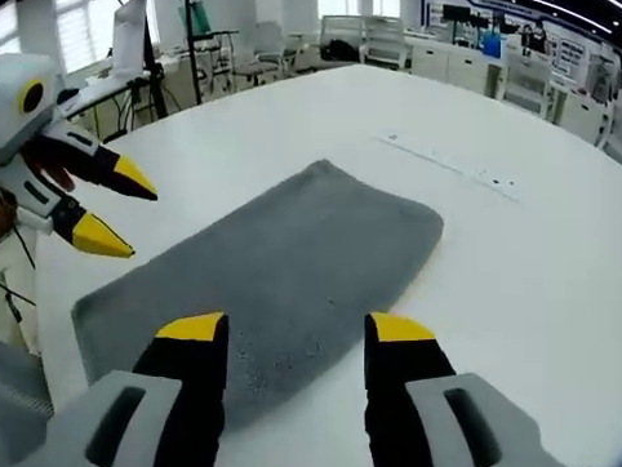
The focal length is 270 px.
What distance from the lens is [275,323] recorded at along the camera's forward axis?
0.688ft

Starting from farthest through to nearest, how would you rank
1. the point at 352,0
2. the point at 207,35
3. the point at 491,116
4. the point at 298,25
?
the point at 352,0, the point at 298,25, the point at 207,35, the point at 491,116

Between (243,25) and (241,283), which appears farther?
(243,25)

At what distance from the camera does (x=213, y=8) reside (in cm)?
310.7

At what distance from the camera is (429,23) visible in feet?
15.84

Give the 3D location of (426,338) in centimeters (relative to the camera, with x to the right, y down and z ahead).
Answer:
(4.3, 4.0, 9.0)

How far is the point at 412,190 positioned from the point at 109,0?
4.76m

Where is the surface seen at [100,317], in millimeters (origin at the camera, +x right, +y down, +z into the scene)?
(-203, 92, 201)

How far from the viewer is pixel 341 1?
4073mm

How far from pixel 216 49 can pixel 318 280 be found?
7.459 ft

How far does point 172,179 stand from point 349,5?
6.09 m

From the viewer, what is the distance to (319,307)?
0.22 metres

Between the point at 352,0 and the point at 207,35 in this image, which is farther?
the point at 352,0

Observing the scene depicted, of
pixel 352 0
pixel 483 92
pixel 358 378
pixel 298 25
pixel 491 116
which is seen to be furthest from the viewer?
pixel 352 0

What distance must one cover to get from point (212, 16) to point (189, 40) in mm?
2995

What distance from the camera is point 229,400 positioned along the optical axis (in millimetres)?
162

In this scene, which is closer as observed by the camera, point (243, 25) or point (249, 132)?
point (249, 132)

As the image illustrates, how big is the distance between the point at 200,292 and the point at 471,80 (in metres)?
2.73

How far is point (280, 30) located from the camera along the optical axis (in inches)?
106.07

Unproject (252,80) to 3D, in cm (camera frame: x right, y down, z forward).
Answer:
(-66.9, -178.0, 279.0)

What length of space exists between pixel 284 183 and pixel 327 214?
7.4 cm

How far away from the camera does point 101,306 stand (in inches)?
8.29

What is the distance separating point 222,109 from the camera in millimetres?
597
